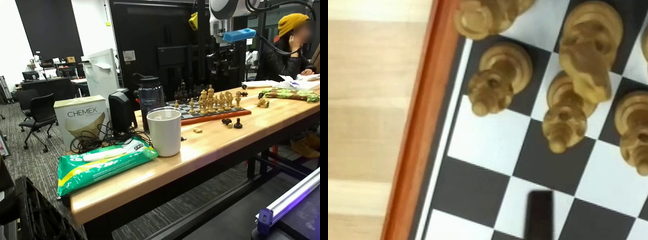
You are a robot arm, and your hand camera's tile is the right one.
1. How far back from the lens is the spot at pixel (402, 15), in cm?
Its depth is about 33.3 cm.
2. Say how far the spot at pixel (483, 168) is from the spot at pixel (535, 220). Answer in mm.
Looks like 195 mm.
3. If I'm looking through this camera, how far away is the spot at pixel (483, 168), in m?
It's 0.337 m away.
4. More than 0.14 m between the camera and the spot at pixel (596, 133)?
yes
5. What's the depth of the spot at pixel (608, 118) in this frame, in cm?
Approximately 30.6 cm.
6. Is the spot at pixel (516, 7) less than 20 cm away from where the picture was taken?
no
